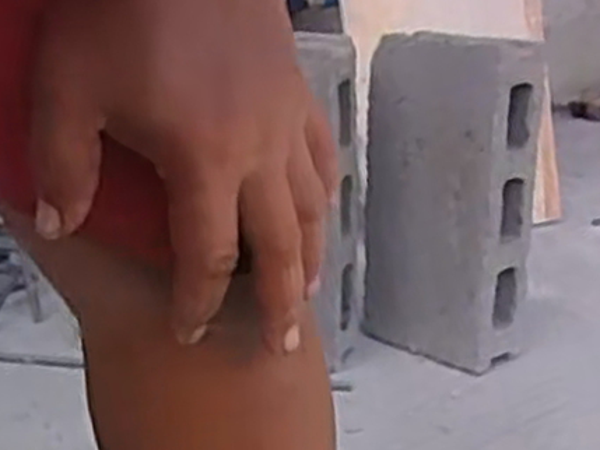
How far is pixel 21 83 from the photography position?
0.425 m

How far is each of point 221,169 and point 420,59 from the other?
3.210 feet

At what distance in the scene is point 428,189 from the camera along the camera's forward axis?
4.461 ft

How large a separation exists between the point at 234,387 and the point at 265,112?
138 millimetres

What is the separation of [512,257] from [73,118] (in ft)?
3.307

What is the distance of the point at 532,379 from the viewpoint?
54.50 inches

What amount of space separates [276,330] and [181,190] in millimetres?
74

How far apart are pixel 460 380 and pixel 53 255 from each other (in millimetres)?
940

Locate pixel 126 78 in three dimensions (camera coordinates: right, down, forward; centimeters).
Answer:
(-6.1, -5.1, 40.0)

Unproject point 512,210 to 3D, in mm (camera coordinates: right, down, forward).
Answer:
(261, -19, 1330)

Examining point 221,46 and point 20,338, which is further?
point 20,338

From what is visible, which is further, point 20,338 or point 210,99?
point 20,338

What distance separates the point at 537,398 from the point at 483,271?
7.05 inches

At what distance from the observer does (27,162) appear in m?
0.432

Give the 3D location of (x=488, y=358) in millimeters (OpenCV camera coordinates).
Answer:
(235, 166, 1342)

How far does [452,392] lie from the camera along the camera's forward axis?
1289 mm

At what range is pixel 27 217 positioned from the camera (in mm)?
444

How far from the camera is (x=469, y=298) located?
1.305 meters

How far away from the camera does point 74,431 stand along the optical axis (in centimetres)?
120.8

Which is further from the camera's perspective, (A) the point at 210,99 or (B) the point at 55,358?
(B) the point at 55,358

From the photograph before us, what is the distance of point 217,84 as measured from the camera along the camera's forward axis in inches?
15.99
